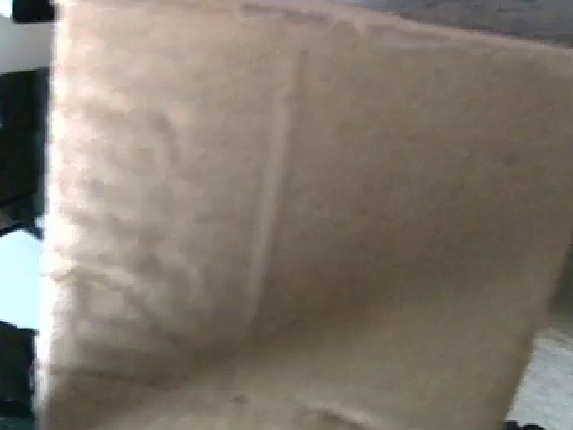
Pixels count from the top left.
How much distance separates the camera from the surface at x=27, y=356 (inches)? Estimated at 19.3 in.
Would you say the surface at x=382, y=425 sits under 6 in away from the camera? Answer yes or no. yes
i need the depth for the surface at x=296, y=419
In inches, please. Depth: 3.2 in.
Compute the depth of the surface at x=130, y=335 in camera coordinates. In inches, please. About 3.0 in from the camera.
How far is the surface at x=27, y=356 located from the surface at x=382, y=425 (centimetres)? They're about 46.7 cm apart.
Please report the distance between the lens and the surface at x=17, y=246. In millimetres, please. Roughly 771 mm from the viewpoint.
